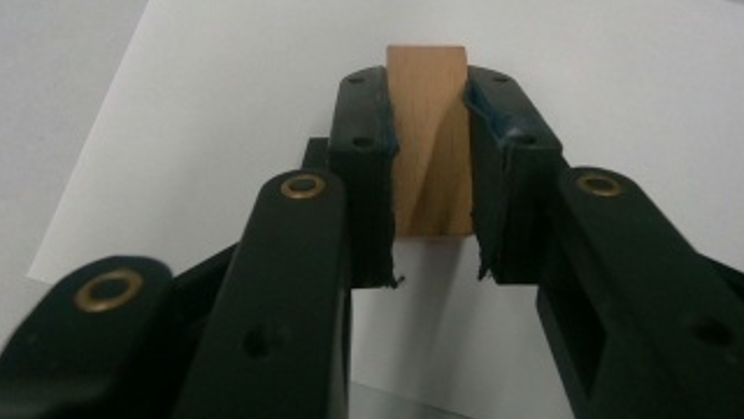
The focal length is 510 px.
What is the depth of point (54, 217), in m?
0.111
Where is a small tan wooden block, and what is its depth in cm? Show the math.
Position in the image: (426, 68)
Endpoints: (426, 48), (433, 237)
Apparent size = sqrt((433 - 426)^2 + (237 - 48)^2) = 189 px
Real size: about 3.7 cm
Depth = focal length * real size / apparent size = 510 * 3.7 / 189 = 10.0 cm
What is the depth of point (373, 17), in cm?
12.2
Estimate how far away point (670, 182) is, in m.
0.115
